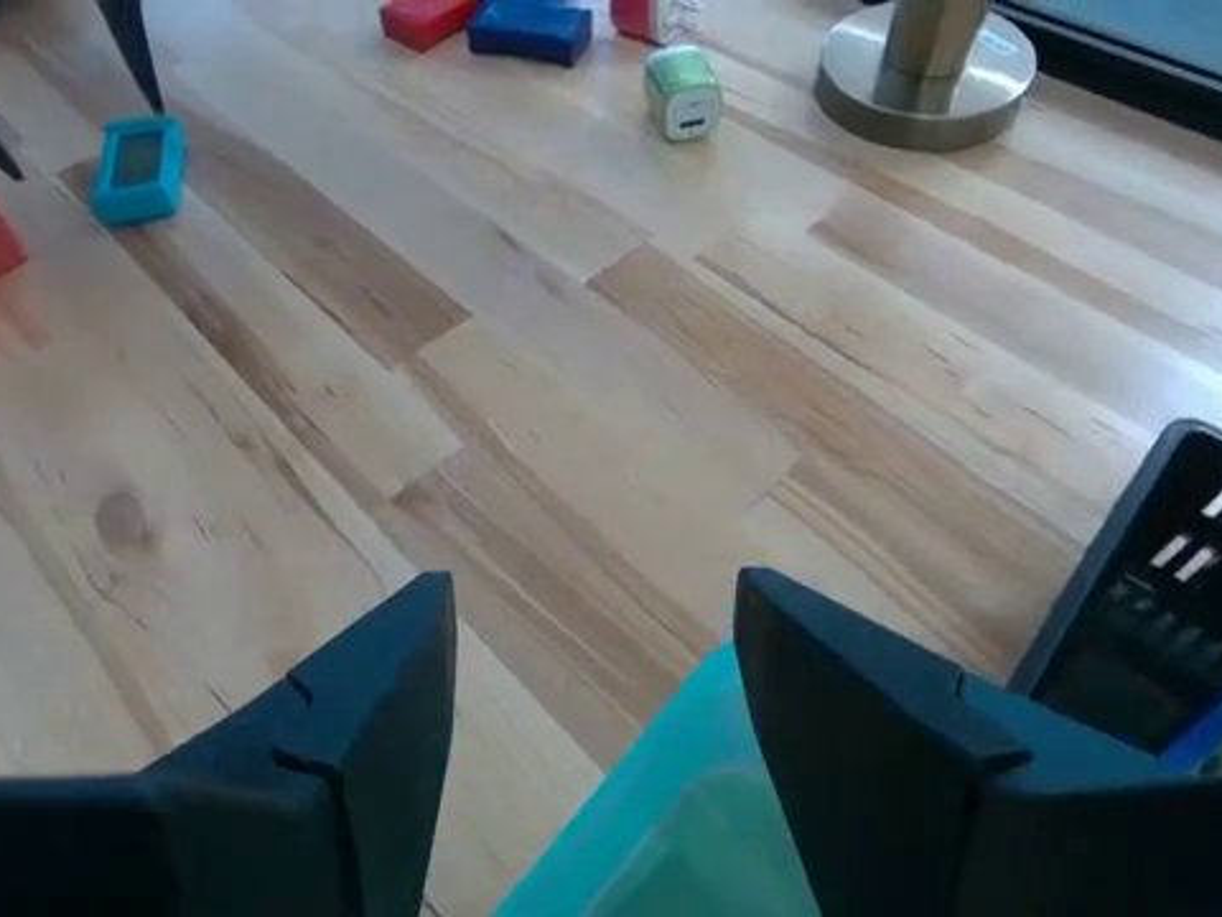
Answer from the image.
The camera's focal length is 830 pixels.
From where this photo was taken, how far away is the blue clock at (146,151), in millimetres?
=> Approx. 400 mm.
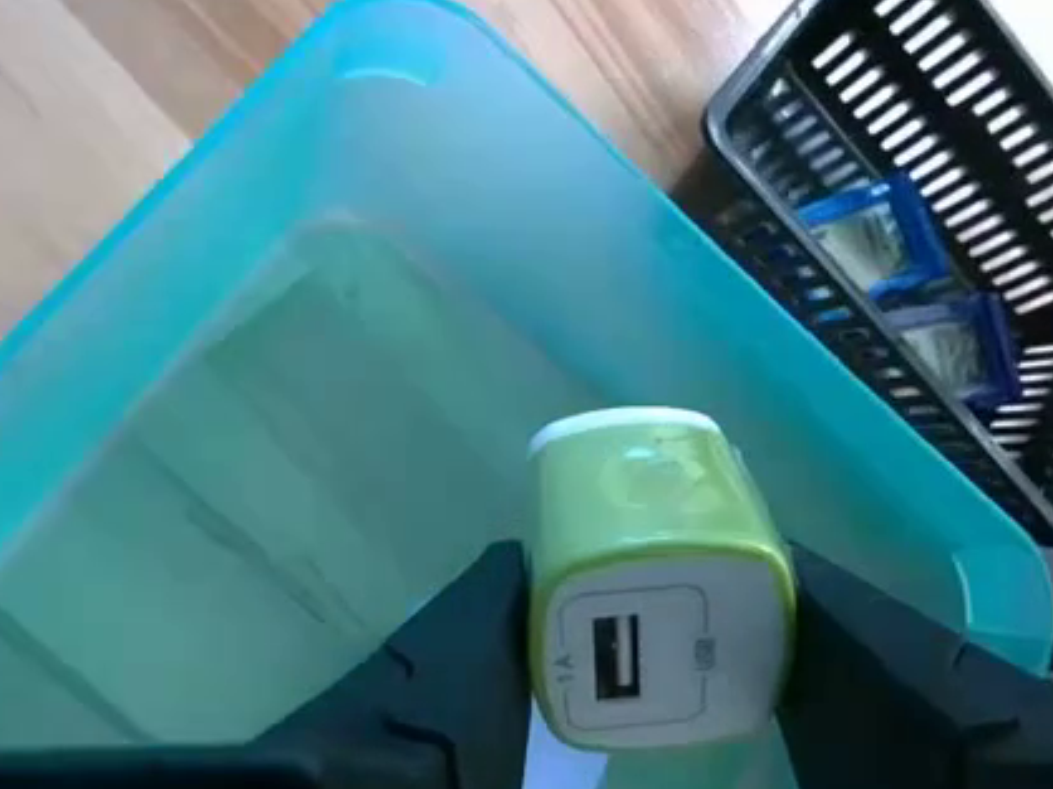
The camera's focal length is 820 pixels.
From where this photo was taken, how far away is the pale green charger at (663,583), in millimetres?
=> Approx. 84 mm.
